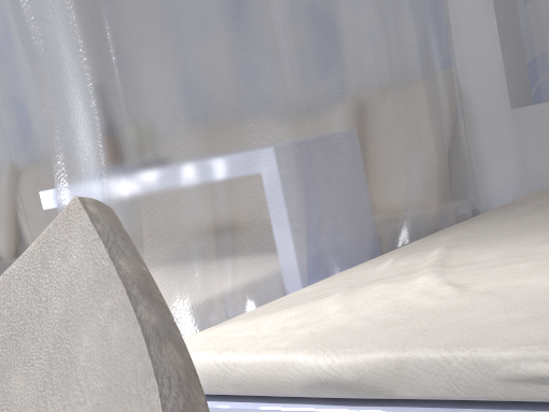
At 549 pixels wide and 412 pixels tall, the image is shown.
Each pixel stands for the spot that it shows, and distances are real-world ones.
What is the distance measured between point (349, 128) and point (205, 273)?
0.79m

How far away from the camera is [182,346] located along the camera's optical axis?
87 centimetres

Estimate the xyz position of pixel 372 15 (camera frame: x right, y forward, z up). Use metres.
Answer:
(0.31, 3.04, 0.60)

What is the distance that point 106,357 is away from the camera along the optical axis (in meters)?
0.90

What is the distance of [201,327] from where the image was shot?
7.24 ft

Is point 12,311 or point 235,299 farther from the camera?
point 235,299

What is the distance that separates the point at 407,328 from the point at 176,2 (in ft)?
3.46

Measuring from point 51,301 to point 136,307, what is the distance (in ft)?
0.56

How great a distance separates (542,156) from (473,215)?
358 millimetres

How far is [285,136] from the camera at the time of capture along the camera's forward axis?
254 centimetres

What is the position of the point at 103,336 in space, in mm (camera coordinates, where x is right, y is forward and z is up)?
(-164, 920, -126)

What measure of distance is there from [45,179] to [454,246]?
8.99 ft

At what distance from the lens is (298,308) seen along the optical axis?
6.82 feet

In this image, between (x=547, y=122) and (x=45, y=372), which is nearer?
(x=45, y=372)

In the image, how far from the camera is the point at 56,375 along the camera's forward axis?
973 mm

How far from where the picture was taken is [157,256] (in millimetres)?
2217

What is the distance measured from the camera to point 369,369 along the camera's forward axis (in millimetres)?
1571

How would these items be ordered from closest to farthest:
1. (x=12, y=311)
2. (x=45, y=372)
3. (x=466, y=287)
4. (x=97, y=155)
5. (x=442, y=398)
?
(x=45, y=372) < (x=12, y=311) < (x=442, y=398) < (x=466, y=287) < (x=97, y=155)

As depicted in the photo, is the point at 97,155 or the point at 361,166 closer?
the point at 97,155

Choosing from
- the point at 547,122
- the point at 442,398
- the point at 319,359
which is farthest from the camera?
the point at 547,122

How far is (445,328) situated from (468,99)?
211 cm

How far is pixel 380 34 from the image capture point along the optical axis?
3.05 meters

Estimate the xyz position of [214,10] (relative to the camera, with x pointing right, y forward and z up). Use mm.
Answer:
(-149, 2441, 489)
